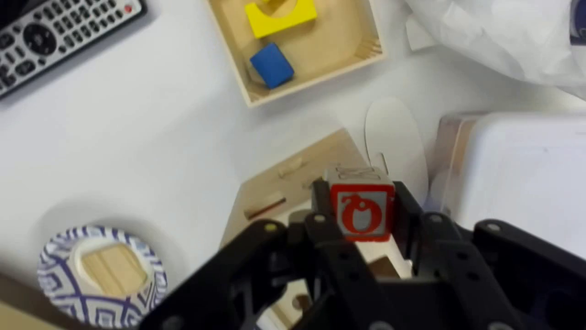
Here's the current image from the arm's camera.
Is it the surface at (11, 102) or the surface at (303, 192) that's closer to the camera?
The surface at (303, 192)
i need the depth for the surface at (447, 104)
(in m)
0.363 metres
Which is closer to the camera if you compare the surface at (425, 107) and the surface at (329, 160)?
The surface at (329, 160)
